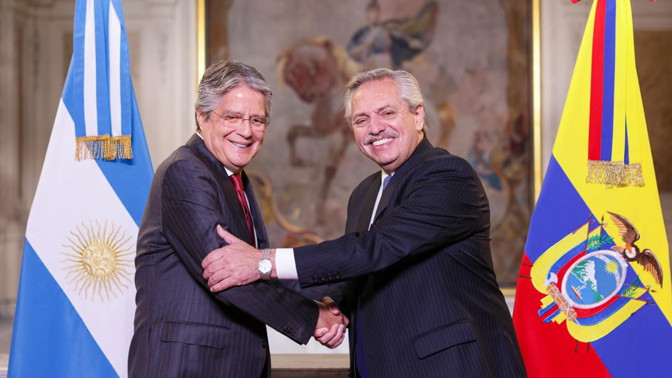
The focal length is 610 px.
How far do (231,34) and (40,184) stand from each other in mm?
3151

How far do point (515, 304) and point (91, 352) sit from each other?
8.04ft

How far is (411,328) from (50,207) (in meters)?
2.28

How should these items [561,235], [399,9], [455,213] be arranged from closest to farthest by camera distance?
[455,213], [561,235], [399,9]

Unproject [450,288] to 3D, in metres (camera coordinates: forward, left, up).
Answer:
(2.51, -0.47, -0.40)

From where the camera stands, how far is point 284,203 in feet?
20.6

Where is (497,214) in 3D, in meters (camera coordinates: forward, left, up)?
(6.31, -1.65, -0.26)

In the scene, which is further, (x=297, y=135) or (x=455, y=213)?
(x=297, y=135)

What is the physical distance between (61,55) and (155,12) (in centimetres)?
111

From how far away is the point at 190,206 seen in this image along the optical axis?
2.43m

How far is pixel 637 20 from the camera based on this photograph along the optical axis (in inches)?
250

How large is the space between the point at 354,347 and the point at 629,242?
170 cm

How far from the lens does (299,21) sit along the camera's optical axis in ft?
20.5

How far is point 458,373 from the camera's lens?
2.38 metres

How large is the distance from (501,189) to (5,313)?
5227 mm

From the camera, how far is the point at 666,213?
6.27 meters

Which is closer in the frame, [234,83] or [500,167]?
[234,83]

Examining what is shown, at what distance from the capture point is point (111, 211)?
11.8 ft

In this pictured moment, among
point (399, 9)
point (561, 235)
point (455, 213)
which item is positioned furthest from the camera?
point (399, 9)

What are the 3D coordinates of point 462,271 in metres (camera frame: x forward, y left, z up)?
(2.57, -0.53, -0.35)

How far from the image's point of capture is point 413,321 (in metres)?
2.47

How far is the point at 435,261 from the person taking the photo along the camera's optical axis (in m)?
2.56

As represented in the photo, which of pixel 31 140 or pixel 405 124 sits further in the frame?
pixel 31 140
